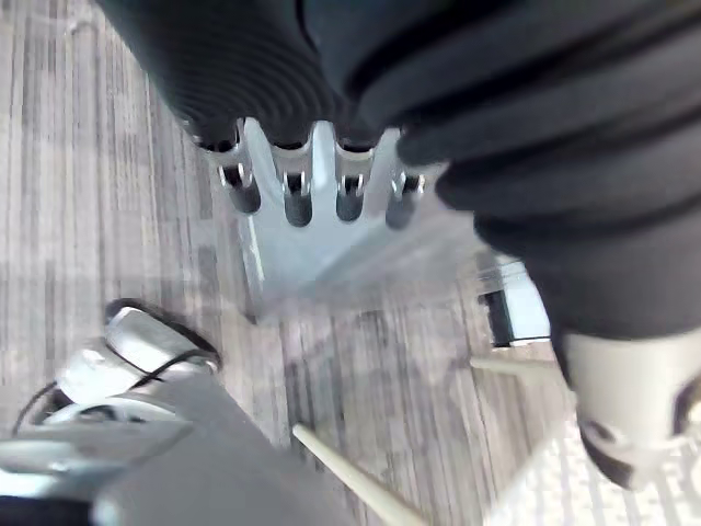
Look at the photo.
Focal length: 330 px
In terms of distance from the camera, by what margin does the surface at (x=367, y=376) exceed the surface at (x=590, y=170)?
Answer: Around 23.7 inches
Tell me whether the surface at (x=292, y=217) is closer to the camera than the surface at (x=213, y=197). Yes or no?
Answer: Yes
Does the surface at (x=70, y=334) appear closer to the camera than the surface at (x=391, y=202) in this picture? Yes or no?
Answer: No
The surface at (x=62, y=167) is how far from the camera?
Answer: Around 20.4 inches
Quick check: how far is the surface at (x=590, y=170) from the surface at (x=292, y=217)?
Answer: Around 5.8 inches
